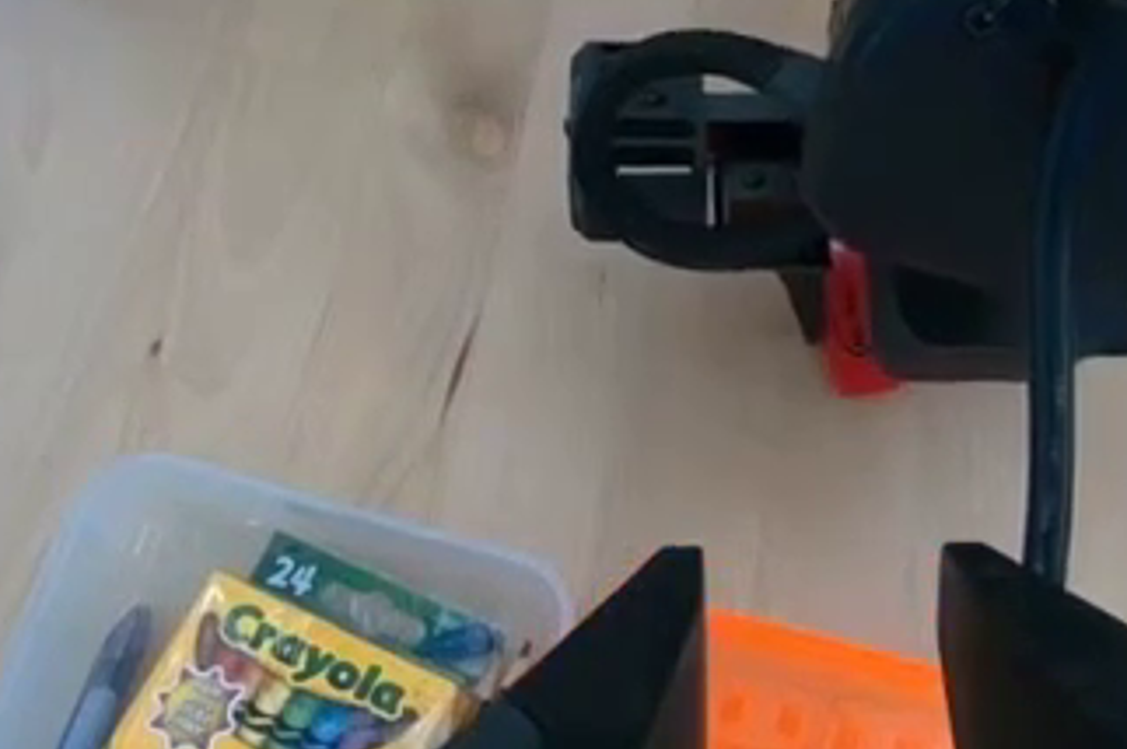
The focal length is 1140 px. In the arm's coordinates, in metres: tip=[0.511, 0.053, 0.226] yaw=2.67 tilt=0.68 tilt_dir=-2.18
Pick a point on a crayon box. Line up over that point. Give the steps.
Crayon box: pixel (285, 715)
Where the gripper would land: (679, 727)
Error right in the image: about -0.100 m
Error up in the image: about 0.001 m
Image right, in the arm's axes = (cos(yaw), sin(yaw)) = (cos(2.67), sin(2.67)) = (-0.891, 0.454)
Image up, in the arm's axes = (-sin(yaw), cos(yaw)) = (-0.454, -0.891)
Move = error right * image right + error up * image up = -0.100 * (-0.891, 0.454) + 0.001 * (-0.454, -0.891) = (0.089, -0.046) m
Goal = tip + move = (0.511, 0.053) + (0.089, -0.046) = (0.600, 0.007) m
Length of the move = sqrt(0.089^2 + (-0.046)^2) = 0.100 m
Lined up before moving (within 0.02 m)? 0.100 >= 0.02, so no
